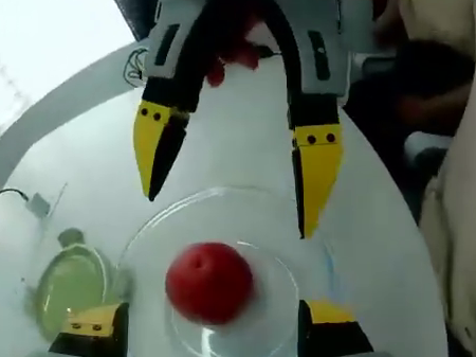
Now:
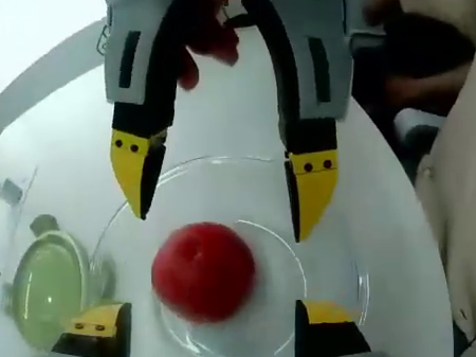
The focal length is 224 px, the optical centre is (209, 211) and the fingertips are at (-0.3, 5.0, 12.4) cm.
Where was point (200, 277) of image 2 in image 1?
[203, 284]
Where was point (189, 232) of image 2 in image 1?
[198, 246]
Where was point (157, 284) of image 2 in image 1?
[168, 291]
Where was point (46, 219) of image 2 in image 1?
[73, 233]
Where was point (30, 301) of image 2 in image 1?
[50, 305]
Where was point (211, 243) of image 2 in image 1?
[214, 258]
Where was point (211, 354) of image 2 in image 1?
[212, 354]
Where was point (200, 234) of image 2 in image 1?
[207, 248]
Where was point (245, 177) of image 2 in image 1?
[251, 205]
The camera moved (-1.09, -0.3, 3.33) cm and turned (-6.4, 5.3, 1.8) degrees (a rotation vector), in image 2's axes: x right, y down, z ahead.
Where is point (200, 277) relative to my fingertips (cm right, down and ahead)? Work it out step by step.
In image 1: (203, 284)
Lens distortion: too large to triangulate
Depth by eye ≈ 12.3 cm
Right of the camera = (x − centre x) × depth / focal length = (200 − 209) × 12.3 / 224 = -0.5 cm
Down from the camera = (y − centre y) × depth / focal length = (277 − 211) × 12.3 / 224 = 3.6 cm
From the fingertips = (right, down, depth) − fingertips = (-0.5, 3.6, 12.3) − (-0.3, 5.0, 12.4) = (-0.2, -1.4, -0.1) cm
Would closing now pinch that exact spot? maybe
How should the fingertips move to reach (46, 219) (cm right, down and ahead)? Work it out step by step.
In image 1: (73, 233)
Lens distortion: too large to triangulate
Depth by eye ≈ 24.3 cm
Right of the camera ≈ -22.0 cm
Down from the camera ≈ 1.2 cm
From the fingertips = (right, down, depth) − fingertips = (-22.0, 1.2, 24.3) − (-0.3, 5.0, 12.4) = (-21.7, -3.8, 11.9) cm
Would closing now pinch that exact spot? no
